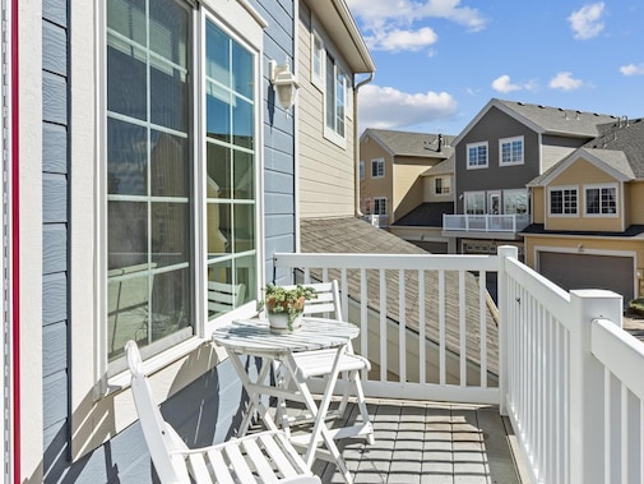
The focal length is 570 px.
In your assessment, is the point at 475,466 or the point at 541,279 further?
the point at 475,466

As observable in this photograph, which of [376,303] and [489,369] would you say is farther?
[376,303]

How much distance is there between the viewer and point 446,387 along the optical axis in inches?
156

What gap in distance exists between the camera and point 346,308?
4077 millimetres

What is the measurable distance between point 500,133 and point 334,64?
16.1 meters

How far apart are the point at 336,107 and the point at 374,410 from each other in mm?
5859

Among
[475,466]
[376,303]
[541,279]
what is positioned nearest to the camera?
[541,279]

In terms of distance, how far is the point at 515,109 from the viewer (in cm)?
2225

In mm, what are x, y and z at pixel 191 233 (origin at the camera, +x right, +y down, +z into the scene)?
(-587, -40, 2595)

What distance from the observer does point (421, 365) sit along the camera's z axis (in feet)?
13.1

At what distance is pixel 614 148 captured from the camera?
19968mm

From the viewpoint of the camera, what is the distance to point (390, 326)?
497 centimetres

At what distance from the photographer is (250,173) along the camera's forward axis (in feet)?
11.4

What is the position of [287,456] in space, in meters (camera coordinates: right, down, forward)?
(-0.13, 0.78, 2.08)

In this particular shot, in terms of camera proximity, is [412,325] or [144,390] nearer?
[144,390]

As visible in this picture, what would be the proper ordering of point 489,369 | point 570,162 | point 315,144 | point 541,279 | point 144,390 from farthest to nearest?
point 570,162
point 315,144
point 489,369
point 541,279
point 144,390

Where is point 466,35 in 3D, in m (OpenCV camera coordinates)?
(6.47, -9.26, 25.53)

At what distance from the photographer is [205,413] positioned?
9.46ft

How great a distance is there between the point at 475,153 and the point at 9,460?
24.4m

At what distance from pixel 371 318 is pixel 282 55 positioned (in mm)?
2286

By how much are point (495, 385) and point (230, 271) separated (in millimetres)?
2322

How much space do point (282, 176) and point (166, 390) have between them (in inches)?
90.6

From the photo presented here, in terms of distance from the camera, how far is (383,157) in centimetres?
2781
